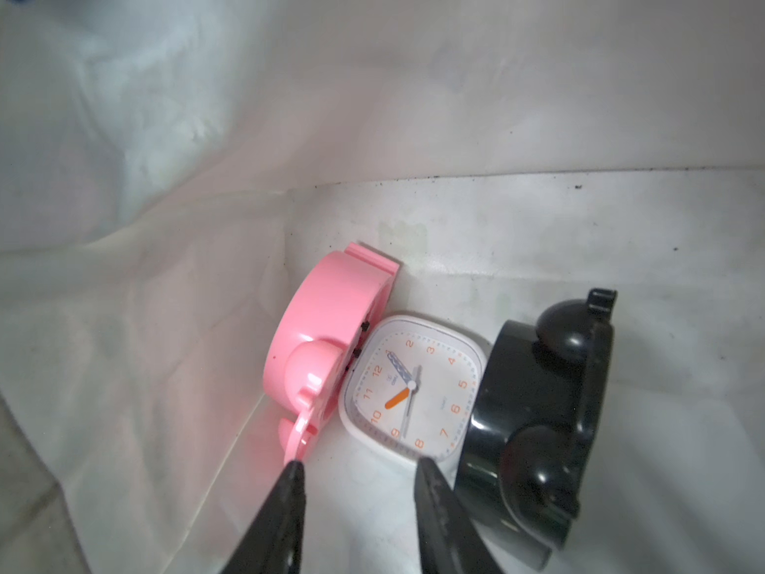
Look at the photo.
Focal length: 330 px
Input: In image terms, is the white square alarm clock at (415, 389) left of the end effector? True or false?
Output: false
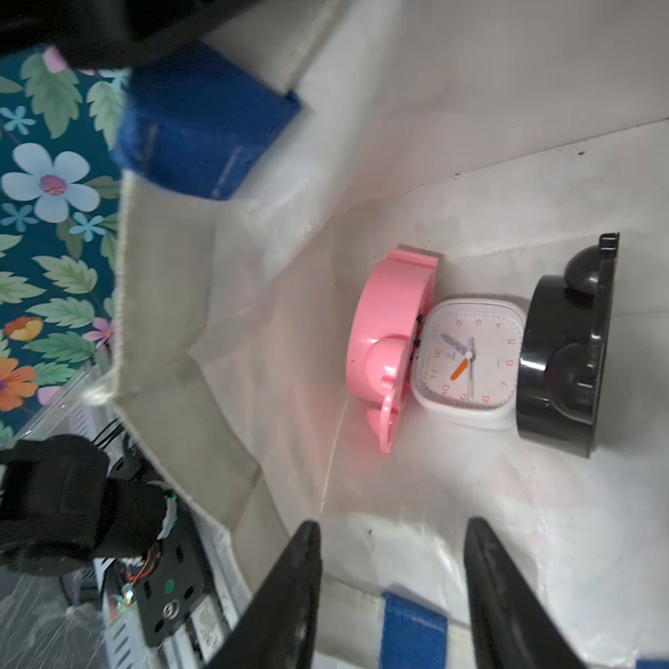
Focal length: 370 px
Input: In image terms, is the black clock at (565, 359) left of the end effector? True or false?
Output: false
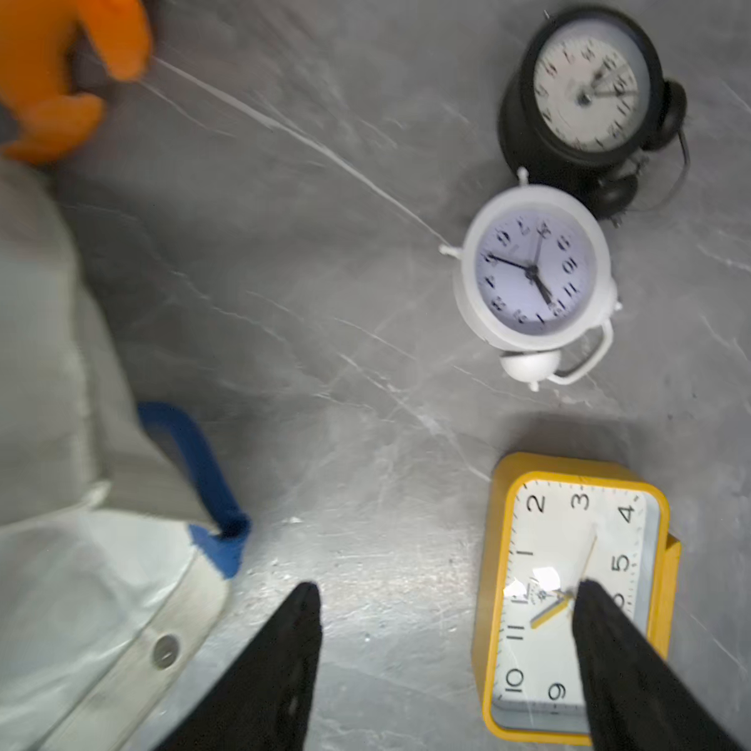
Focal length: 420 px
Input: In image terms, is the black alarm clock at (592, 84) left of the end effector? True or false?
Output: false
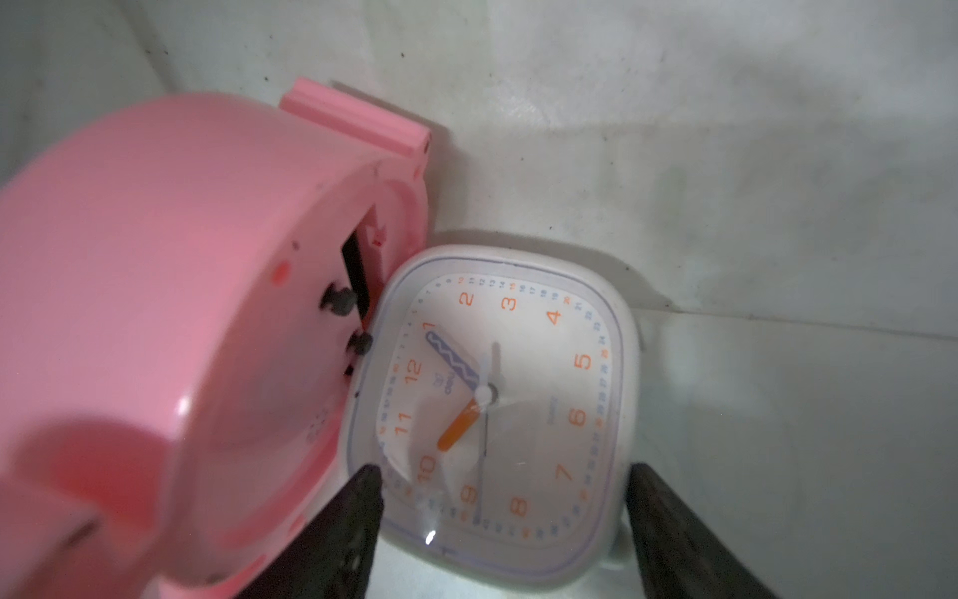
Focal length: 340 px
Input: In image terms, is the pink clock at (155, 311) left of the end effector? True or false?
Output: true
